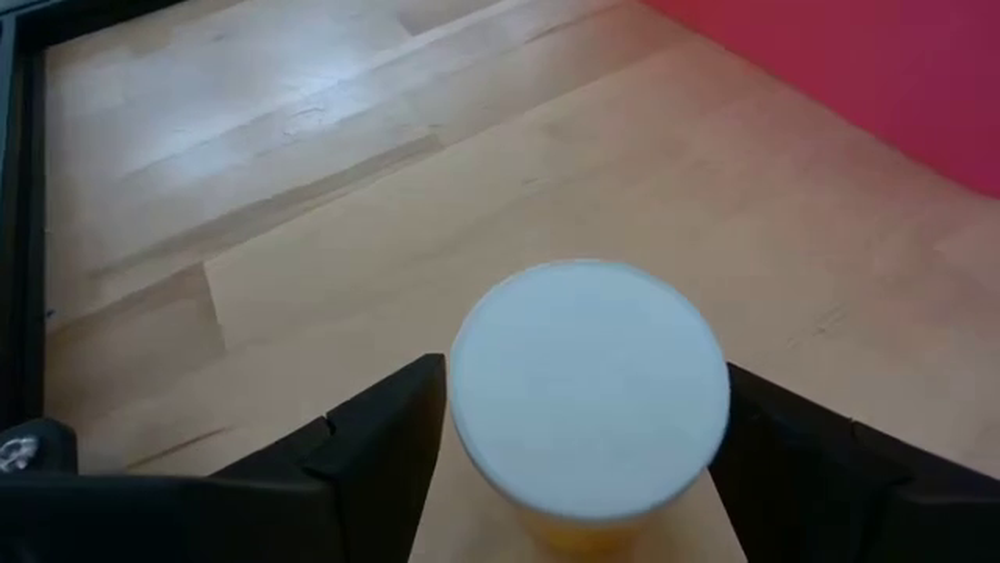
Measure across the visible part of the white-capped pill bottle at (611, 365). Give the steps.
True span ≈ 4.9 cm
Edges: (492, 485), (681, 296)
Span in pixels = sqrt((681 - 492)^2 + (485 - 296)^2) = 267 px
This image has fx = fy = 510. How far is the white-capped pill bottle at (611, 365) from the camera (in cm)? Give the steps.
Depth = focal length * true span / span in pixels = 510 * 4.9 / 267 = 9.4 cm
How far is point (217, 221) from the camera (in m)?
0.203
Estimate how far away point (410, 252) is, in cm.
19.3
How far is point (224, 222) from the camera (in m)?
0.202
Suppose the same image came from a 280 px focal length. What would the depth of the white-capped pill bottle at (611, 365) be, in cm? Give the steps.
Depth = focal length * true span / span in pixels = 280 * 4.9 / 267 = 5.1 cm
